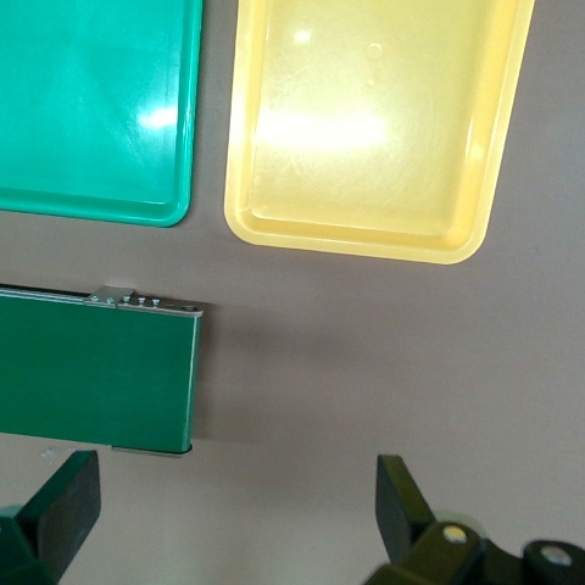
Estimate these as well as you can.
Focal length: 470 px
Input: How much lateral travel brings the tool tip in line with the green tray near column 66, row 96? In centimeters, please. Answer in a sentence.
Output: The lateral move that lines the hand up with the green tray near column 66, row 96 is 19.6 centimeters to the left.
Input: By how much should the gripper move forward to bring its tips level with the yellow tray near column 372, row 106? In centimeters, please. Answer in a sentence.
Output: The forward distance from the fingertips along the gripper's axis to the yellow tray near column 372, row 106 is 33.2 centimeters.
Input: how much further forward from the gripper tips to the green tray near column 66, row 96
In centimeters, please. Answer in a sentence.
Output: Projected onto the approach axis, the distance from the fingertips to the green tray near column 66, row 96 comes to 33.9 centimeters.
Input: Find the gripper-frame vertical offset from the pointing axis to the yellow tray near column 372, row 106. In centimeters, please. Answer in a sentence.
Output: The gripper's vertical error to the yellow tray near column 372, row 106, expressed in its own frame, is 21.1 centimeters up.
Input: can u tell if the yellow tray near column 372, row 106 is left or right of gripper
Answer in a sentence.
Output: For alignment with the yellow tray near column 372, row 106, the direction of travel is right.
